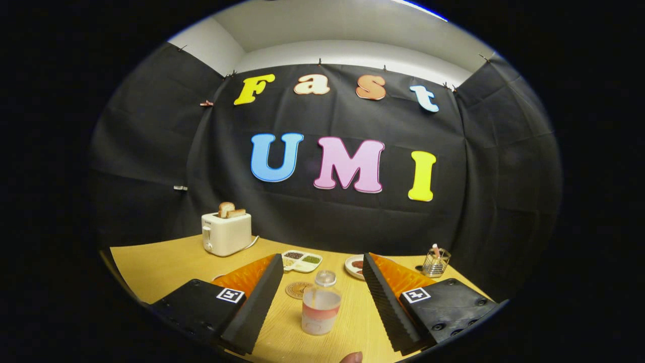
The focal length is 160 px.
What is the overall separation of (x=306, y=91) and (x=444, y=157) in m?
0.933

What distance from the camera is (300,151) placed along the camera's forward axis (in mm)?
824

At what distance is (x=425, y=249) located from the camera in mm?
719

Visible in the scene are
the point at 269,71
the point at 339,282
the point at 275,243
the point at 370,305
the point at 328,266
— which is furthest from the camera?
the point at 269,71

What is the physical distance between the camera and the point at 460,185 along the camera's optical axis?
0.717m

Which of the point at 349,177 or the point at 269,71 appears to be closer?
the point at 349,177

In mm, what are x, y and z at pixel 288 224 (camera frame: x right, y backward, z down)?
(-199, -804, 213)

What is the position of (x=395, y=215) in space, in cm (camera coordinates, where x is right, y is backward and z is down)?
(33.3, -75.1, 15.5)

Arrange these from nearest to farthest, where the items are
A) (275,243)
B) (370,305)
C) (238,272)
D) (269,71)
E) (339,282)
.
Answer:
1. (238,272)
2. (370,305)
3. (339,282)
4. (275,243)
5. (269,71)

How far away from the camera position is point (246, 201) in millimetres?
837

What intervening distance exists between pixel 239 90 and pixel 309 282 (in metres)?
1.425

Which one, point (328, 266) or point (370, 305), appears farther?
point (328, 266)

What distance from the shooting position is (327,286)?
0.670 ft

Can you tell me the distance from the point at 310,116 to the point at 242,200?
661 mm

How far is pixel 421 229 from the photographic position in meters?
0.730

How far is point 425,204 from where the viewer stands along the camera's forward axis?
737mm

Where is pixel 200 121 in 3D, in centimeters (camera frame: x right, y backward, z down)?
(-99.0, -89.9, -59.2)

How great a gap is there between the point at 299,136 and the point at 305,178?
0.849 feet

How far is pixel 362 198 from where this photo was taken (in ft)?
2.540

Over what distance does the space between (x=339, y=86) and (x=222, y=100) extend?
925mm

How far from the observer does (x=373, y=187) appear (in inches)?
30.38

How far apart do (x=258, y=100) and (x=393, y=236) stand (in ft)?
4.087

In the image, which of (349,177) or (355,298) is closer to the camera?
(355,298)
